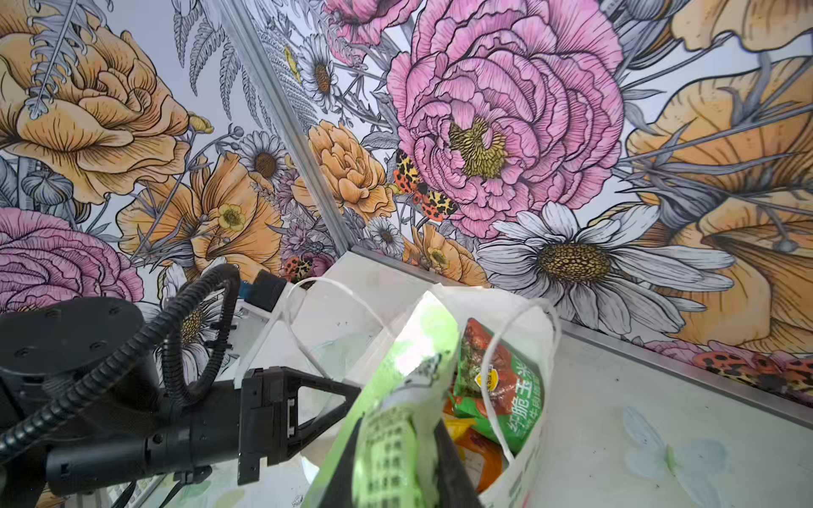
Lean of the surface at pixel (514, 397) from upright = 61 degrees
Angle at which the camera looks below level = 38 degrees
